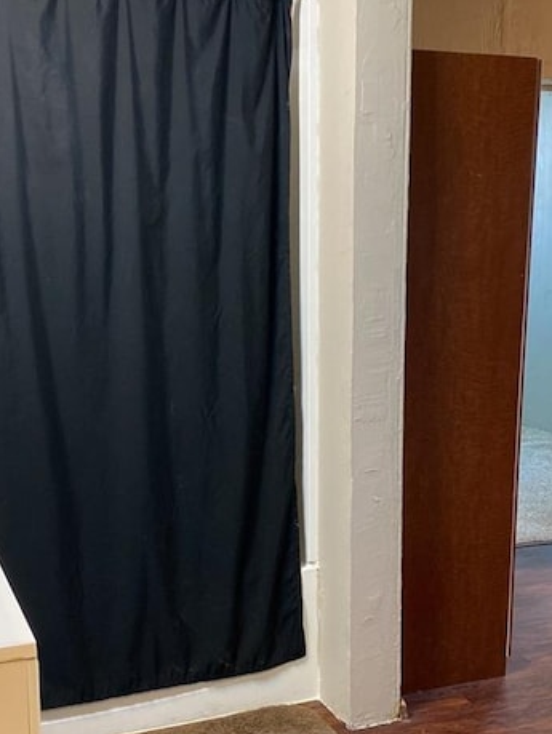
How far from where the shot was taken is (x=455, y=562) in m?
3.21

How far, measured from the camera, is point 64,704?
2828mm

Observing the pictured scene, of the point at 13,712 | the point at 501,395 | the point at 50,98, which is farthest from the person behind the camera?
the point at 501,395

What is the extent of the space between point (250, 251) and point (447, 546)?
3.55 feet

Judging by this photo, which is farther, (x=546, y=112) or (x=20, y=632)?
(x=546, y=112)

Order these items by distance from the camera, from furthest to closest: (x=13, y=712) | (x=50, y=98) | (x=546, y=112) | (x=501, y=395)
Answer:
1. (x=546, y=112)
2. (x=501, y=395)
3. (x=50, y=98)
4. (x=13, y=712)

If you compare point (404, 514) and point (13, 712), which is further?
point (404, 514)

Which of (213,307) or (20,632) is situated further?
(213,307)

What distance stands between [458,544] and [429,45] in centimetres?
186

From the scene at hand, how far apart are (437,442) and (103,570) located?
1.06 metres

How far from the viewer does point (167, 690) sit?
2974 millimetres

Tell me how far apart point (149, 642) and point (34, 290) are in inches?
40.6

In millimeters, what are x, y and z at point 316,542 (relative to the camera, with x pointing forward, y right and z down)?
(3129, 120, 530)

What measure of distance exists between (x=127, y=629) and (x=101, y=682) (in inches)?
6.4

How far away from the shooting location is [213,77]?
9.38ft

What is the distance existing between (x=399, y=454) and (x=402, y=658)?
672mm

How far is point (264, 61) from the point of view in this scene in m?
2.91

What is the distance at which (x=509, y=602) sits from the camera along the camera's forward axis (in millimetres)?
3306

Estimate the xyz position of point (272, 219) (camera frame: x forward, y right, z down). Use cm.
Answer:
(295, -1, -41)

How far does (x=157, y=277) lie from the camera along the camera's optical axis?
285 cm

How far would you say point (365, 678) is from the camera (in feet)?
9.75

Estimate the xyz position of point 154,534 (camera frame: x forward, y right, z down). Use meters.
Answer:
(2.89, -0.34, 0.47)

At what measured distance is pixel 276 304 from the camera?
2.98 meters
